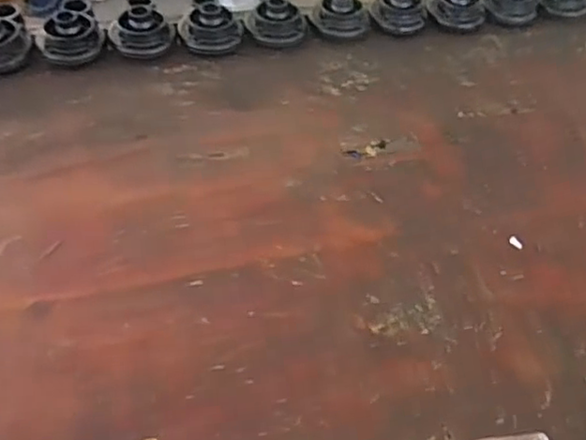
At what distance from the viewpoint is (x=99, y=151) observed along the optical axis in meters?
1.047

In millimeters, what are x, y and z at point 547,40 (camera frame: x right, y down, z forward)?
(551, -387, 1300)

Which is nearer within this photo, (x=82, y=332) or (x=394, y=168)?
(x=82, y=332)

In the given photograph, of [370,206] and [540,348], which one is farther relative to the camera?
[370,206]

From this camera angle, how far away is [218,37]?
125.8 centimetres

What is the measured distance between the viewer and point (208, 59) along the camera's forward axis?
1267mm

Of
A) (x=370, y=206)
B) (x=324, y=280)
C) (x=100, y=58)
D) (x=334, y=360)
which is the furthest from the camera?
(x=100, y=58)

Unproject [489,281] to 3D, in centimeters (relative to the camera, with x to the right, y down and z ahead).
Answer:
(28.8, 9.0, 86.9)

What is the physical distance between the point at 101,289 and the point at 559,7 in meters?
1.121

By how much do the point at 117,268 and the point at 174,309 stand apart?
11.0 cm

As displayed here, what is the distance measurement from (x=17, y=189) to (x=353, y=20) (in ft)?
2.355

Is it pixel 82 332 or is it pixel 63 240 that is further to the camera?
pixel 63 240

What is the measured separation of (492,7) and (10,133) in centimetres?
97.4

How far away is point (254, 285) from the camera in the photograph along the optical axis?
866 millimetres

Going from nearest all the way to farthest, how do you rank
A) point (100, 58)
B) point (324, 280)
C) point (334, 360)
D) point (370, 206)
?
point (334, 360) < point (324, 280) < point (370, 206) < point (100, 58)

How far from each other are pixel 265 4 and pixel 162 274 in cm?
63.1

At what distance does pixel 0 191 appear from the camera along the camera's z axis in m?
1.000

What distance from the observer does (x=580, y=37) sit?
4.315 feet

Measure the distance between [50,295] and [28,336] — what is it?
65mm

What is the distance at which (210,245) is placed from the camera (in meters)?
0.915

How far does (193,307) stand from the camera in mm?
845

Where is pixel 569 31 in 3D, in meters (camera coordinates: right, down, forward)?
(0.614, -0.417, 1.327)

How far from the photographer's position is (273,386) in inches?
29.94
